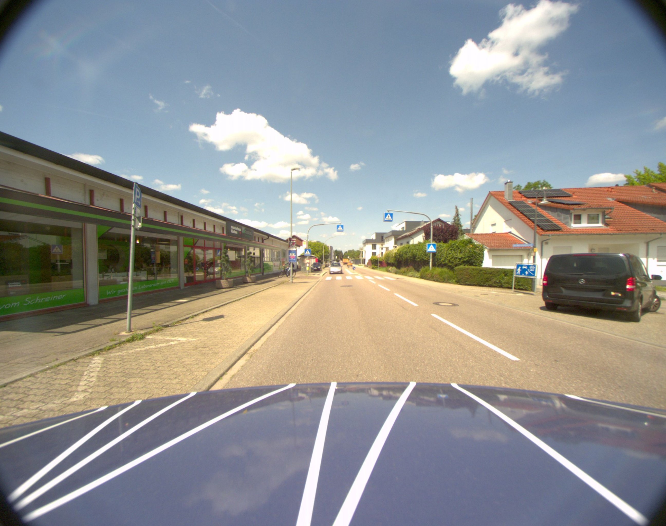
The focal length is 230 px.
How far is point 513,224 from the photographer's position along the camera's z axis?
19.5 meters

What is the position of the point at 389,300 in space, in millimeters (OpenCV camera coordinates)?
(2277, 1442, 9669)

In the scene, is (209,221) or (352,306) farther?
(209,221)

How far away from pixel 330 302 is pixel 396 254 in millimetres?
23842

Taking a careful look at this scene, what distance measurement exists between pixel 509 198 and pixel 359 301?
1959cm

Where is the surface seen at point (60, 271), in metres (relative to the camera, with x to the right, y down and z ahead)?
(-10.16, 0.20, 8.69)

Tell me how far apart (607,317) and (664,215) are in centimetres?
1784

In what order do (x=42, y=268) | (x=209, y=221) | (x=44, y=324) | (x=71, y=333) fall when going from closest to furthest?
(x=71, y=333) < (x=44, y=324) < (x=42, y=268) < (x=209, y=221)

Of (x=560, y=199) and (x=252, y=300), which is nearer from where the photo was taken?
(x=252, y=300)

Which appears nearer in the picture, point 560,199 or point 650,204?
point 650,204

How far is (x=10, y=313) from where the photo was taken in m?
5.91

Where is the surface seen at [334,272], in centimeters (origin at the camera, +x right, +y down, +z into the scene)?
(0, 87, 3100)

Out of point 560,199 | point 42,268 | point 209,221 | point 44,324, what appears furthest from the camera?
point 560,199

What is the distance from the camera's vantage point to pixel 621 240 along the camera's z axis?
15740mm

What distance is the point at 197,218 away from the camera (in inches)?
529

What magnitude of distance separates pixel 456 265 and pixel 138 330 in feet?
59.3

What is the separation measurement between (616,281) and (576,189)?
74.2ft

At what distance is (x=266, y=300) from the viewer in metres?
9.99

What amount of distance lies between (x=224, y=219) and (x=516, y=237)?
22241 millimetres

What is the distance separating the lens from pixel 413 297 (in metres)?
10.5

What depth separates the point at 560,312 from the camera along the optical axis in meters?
7.95

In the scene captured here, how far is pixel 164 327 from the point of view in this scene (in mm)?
5532

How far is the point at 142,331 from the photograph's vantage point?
5.24 m
